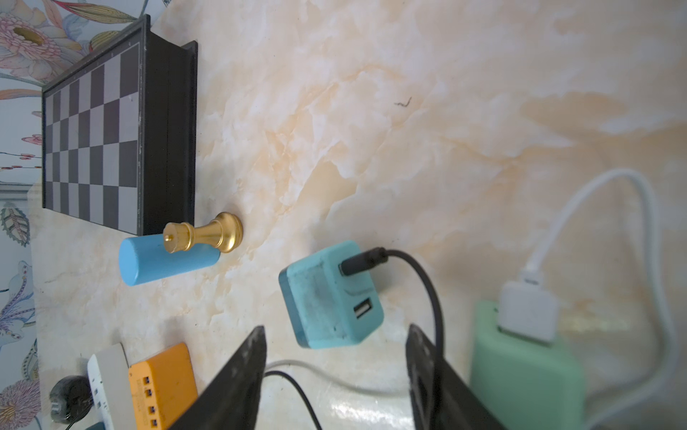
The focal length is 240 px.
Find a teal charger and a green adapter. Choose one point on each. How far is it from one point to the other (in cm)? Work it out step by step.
Teal charger: pixel (332, 302), depth: about 10.5 cm
Green adapter: pixel (526, 375), depth: about 6.6 cm
Difference in the image plane: about 5.4 cm
Depth difference = 10.5 - 6.6 = 3.9 cm
Total distance = sqrt(difference in the image plane^2 + depth difference^2) = sqrt(5.4^2 + 3.9^2) = 6.7 cm
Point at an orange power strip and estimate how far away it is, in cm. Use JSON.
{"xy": [161, 378], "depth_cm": 20.1}
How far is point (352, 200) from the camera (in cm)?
13.6
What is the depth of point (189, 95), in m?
0.21
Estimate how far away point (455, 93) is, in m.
0.11
